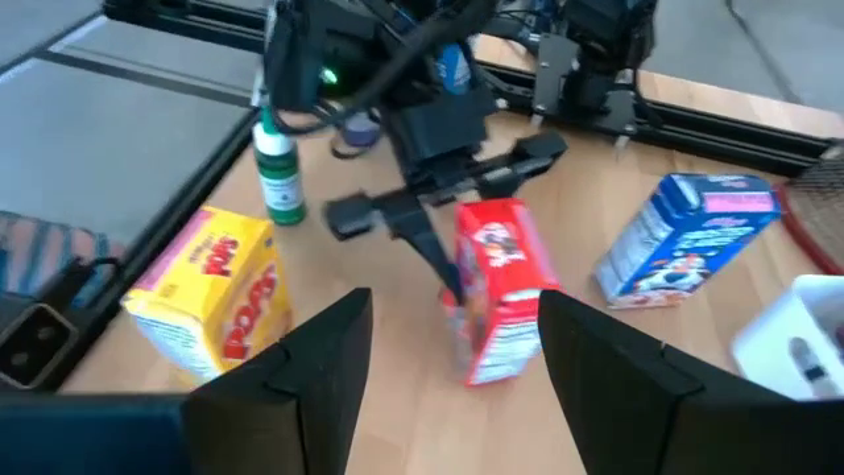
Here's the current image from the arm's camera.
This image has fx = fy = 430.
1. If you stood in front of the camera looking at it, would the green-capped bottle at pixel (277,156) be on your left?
No.
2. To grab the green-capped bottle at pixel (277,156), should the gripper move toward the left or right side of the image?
Left.
